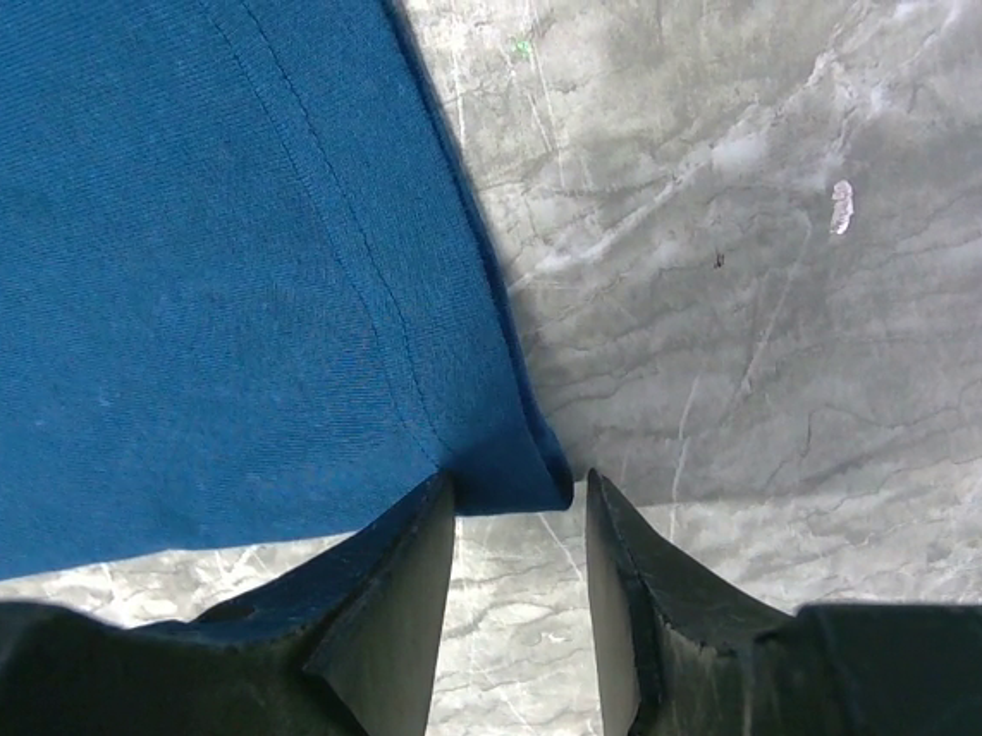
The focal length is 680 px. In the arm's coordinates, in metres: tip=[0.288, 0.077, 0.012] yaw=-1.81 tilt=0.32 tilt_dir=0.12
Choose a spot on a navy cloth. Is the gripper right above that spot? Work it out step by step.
Navy cloth: pixel (246, 327)
Going straight down, the gripper lands at: (518, 487)
Offset right in the picture ≈ -0.054 m
Offset up in the picture ≈ 0.037 m
Picture right, in the arm's axes = (cos(yaw), sin(yaw)) = (cos(-1.81), sin(-1.81)) = (-0.237, -0.972)
Picture up, in the arm's axes = (-sin(yaw), cos(yaw)) = (0.972, -0.237)
Move = offset right × picture right + offset up × picture up = -0.054 × (-0.237, -0.972) + 0.037 × (0.972, -0.237) = (0.049, 0.044) m
Goal = tip + move = (0.288, 0.077) + (0.049, 0.044) = (0.337, 0.121) m
Distance to move = √(0.049² + 0.044²) = 0.066 m
Lined up (within 0.02 m)? 0.066 ≥ 0.02, so no
